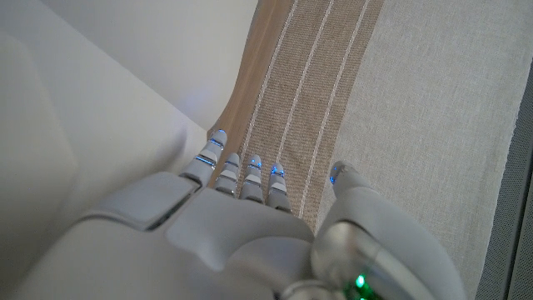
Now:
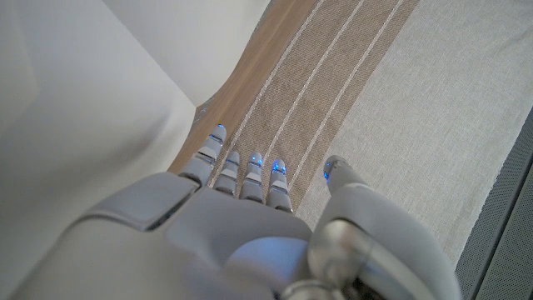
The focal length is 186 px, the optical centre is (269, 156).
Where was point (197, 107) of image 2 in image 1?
[208, 131]
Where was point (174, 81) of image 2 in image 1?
[185, 113]
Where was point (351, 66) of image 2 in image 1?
[342, 49]
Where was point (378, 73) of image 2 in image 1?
[371, 49]
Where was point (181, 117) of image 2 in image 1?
[196, 146]
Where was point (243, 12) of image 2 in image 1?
[234, 28]
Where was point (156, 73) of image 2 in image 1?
[169, 112]
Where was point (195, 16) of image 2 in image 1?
[194, 46]
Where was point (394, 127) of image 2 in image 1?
[399, 98]
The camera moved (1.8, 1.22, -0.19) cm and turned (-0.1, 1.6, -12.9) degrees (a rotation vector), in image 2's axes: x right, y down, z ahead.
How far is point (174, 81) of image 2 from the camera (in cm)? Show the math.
Same point in image 1: (185, 113)
Lens distortion: small, but non-square pixels can throw off triangulation
Depth by eye ~ 20.2 cm
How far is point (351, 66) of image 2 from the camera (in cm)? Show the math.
Same point in image 1: (342, 49)
Lens distortion: small, but non-square pixels can throw off triangulation
Depth by eye ~ 61.5 cm
